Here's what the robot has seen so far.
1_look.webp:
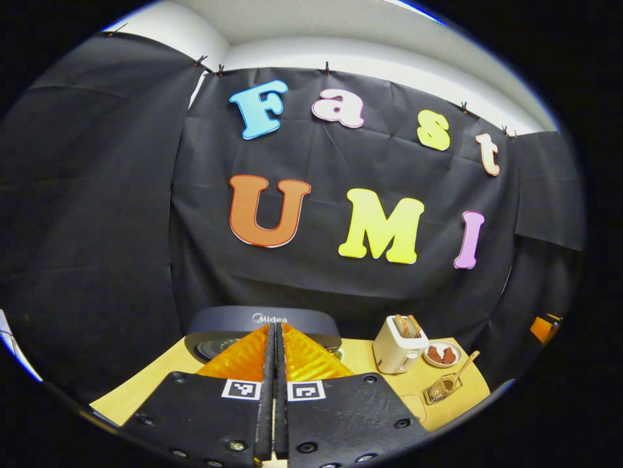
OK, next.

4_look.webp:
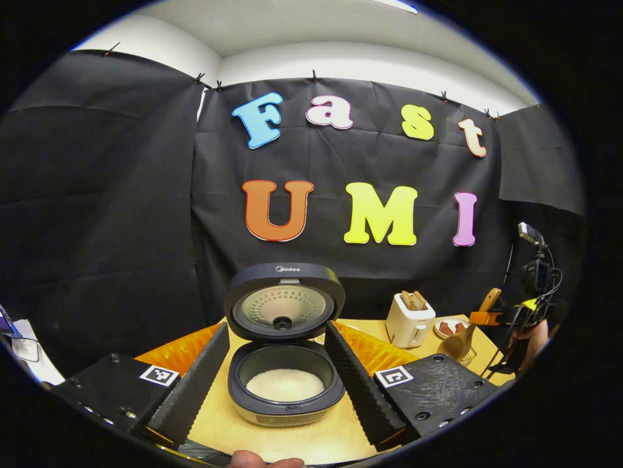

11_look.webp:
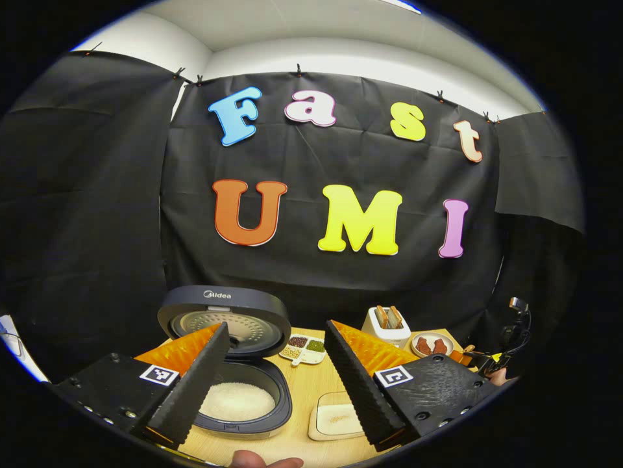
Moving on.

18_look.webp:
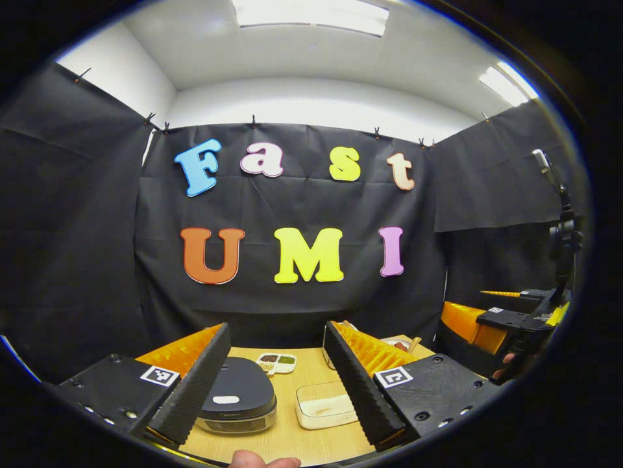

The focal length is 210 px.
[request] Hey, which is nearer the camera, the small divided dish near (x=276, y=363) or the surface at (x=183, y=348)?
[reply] Between the surface at (x=183, y=348) and the small divided dish near (x=276, y=363), the nearer to the camera turns out to be the surface at (x=183, y=348).
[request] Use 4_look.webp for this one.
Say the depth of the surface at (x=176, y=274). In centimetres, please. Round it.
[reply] The surface at (x=176, y=274) sits 75 centimetres from the camera.
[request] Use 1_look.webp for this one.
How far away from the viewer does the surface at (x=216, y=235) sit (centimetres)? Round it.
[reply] Seen from the camera, the surface at (x=216, y=235) lies at a depth of 72 centimetres.
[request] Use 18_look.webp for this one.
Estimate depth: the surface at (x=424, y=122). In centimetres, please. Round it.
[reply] Seen from the camera, the surface at (x=424, y=122) lies at a depth of 128 centimetres.
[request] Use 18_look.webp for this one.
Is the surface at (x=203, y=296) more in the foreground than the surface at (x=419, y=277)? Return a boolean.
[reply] True
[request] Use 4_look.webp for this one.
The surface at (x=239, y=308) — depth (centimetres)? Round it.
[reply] Along the camera's viewing axis, the surface at (x=239, y=308) is 33 centimetres out.
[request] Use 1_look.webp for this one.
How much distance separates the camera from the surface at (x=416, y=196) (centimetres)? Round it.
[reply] Relative to the camera, the surface at (x=416, y=196) sits at a depth of 74 centimetres.
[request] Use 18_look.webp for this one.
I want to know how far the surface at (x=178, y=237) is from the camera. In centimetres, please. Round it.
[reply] The camera is separated from the surface at (x=178, y=237) by 82 centimetres.
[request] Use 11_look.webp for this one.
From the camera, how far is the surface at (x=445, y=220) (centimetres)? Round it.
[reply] Looking through the camera, the surface at (x=445, y=220) is about 75 centimetres away.
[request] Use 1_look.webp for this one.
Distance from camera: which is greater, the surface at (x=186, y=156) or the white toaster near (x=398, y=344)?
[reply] Comparing the white toaster near (x=398, y=344) and the surface at (x=186, y=156), the more distant object is the surface at (x=186, y=156).
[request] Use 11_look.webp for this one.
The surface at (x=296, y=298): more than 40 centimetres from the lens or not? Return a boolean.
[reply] True
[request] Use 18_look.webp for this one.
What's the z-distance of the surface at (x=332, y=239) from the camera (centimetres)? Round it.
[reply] Along the camera's viewing axis, the surface at (x=332, y=239) is 99 centimetres out.
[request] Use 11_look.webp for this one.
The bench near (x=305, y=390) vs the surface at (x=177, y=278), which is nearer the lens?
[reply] Checking the bench near (x=305, y=390) against the surface at (x=177, y=278), the one with less depth is the bench near (x=305, y=390).
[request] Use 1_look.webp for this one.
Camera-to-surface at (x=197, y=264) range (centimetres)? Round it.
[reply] Along the camera's viewing axis, the surface at (x=197, y=264) is 74 centimetres out.
